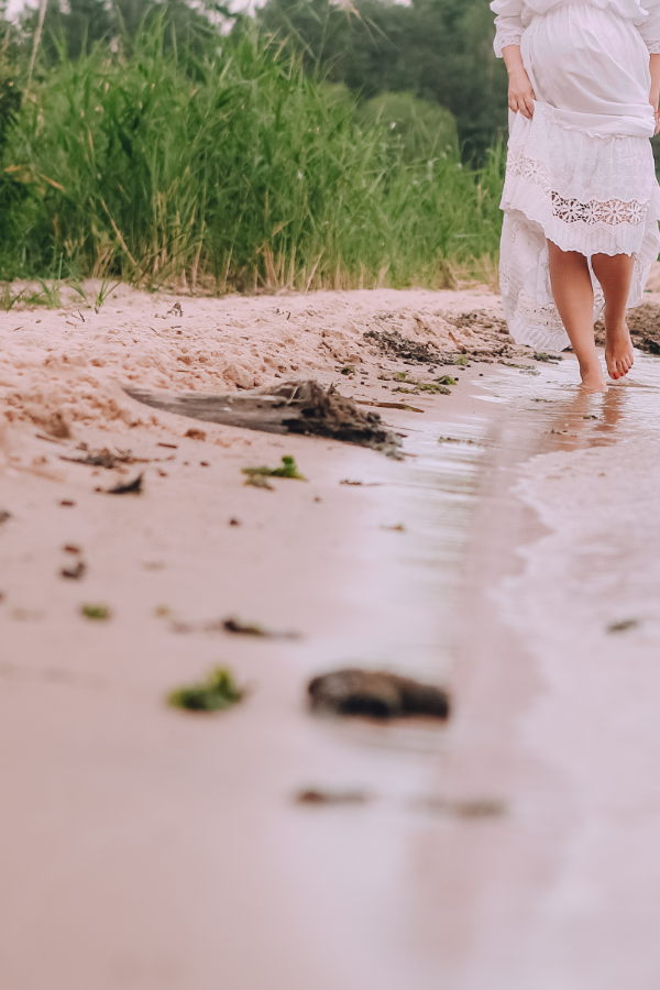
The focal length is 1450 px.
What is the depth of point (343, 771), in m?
1.316
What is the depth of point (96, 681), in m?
1.368
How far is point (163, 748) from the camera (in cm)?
131.7
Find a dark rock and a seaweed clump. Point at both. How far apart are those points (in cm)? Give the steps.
Dark rock: at (375, 695), depth ~ 136.8 cm
Seaweed clump: at (208, 693), depth ~ 136.1 cm
Difference across the image ~ 15.7 cm
Depth difference = 136.8 - 136.1 = 0.7 cm
Straight-line distance = sqrt(difference across the image**2 + depth difference**2) = sqrt(15.7**2 + 0.7**2) = 15.7 cm
